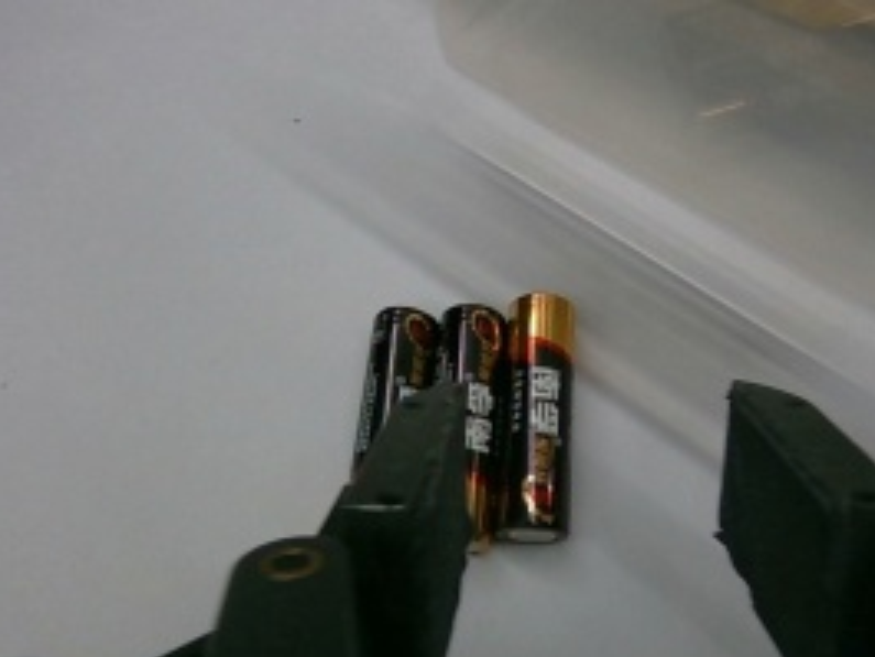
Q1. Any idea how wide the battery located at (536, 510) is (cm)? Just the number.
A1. 1.2

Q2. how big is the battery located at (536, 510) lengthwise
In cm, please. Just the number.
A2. 5.2

